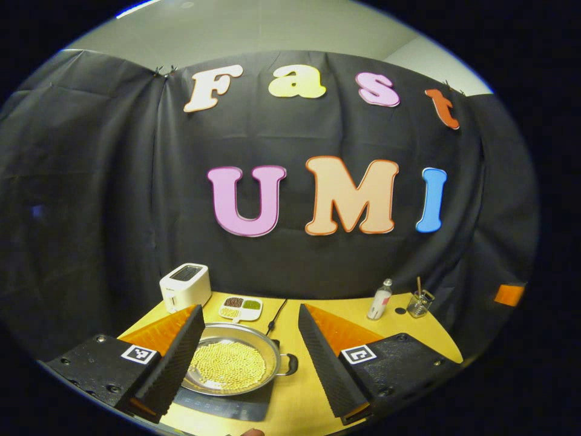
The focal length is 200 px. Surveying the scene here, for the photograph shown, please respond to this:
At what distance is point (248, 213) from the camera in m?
0.726

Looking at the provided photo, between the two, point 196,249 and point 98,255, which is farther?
point 196,249

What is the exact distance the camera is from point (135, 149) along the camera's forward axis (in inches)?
24.34

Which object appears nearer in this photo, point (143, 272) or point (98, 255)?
point (98, 255)

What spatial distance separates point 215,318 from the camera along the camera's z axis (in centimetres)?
56.2

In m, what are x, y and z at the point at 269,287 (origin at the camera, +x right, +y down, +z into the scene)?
(-0.079, 0.331, 0.764)

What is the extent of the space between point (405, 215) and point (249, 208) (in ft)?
2.079

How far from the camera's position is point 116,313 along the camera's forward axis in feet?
1.539

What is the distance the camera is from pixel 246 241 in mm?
741

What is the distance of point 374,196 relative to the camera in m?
0.686

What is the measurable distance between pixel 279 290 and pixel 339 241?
0.338 metres

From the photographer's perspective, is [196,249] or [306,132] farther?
[196,249]

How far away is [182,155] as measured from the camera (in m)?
0.705

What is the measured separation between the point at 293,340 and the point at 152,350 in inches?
22.82

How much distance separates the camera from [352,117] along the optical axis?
652mm

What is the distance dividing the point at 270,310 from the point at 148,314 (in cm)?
47.1

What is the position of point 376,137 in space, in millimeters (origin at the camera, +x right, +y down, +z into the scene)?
(357, -355, 658)
